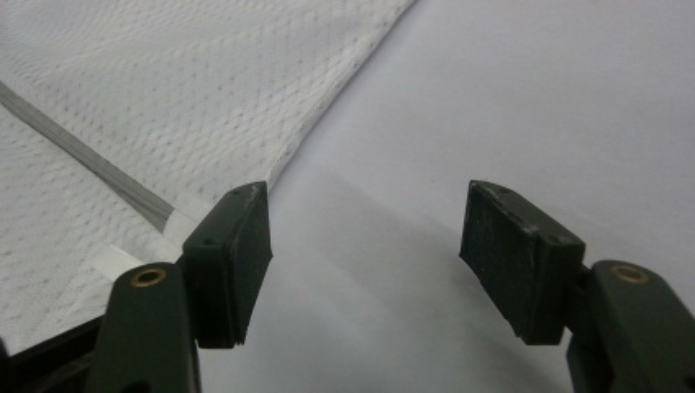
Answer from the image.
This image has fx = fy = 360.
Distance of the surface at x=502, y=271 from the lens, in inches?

3.3

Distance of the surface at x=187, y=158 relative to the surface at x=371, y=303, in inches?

4.2

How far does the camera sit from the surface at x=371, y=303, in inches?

4.7

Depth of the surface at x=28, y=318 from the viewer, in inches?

5.7

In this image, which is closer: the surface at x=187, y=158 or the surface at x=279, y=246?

surface at x=279, y=246

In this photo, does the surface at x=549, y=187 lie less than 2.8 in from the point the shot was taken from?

Nope.

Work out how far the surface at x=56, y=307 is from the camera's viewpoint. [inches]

5.7

